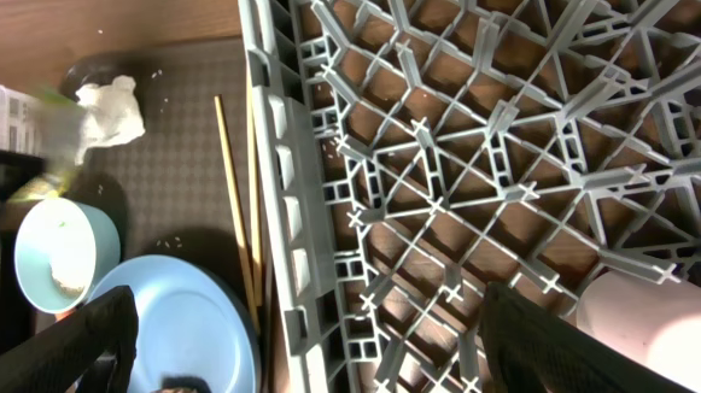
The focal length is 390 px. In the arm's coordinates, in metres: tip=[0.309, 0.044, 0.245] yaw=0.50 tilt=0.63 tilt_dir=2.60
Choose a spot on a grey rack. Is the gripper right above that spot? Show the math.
Grey rack: at (606, 24)
Spot straight below the gripper: (413, 247)
Gap right in the picture ≈ 0.141 m
Gap up in the picture ≈ 0.164 m
Picture right, in the arm's axes = (cos(yaw), sin(yaw)) = (cos(0.50), sin(0.50)) = (0.878, 0.479)
Picture up, in the arm's axes = (-sin(yaw), cos(yaw)) = (-0.479, 0.878)
Move = gap right × picture right + gap up × picture up = 0.141 × (0.878, 0.479) + 0.164 × (-0.479, 0.878) = (0.045, 0.212) m
New position = tip + move = (0.309, 0.044) + (0.045, 0.212) = (0.354, 0.256) m
Distance to move = √(0.045² + 0.212²) = 0.217 m
Lined up (within 0.02 m)? 0.217 ≥ 0.02, so no
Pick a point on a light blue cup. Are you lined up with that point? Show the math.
Light blue cup: at (64, 223)
Spot straight below the gripper: (413, 247)
Gap right in the picture ≈ -0.382 m
Gap up in the picture ≈ 0.013 m
Picture right, in the arm's axes = (cos(yaw), sin(yaw)) = (cos(0.50), sin(0.50)) = (0.878, 0.479)
Picture up, in the arm's axes = (-sin(yaw), cos(yaw)) = (-0.479, 0.878)
Move = gap right × picture right + gap up × picture up = -0.382 × (0.878, 0.479) + 0.013 × (-0.479, 0.878) = (-0.342, -0.172) m
New position = tip + move = (0.309, 0.044) + (-0.342, -0.172) = (-0.033, -0.128) m
Distance to move = √((-0.342)² + (-0.172)²) = 0.383 m
Lined up (within 0.02 m)? 0.383 ≥ 0.02, so no
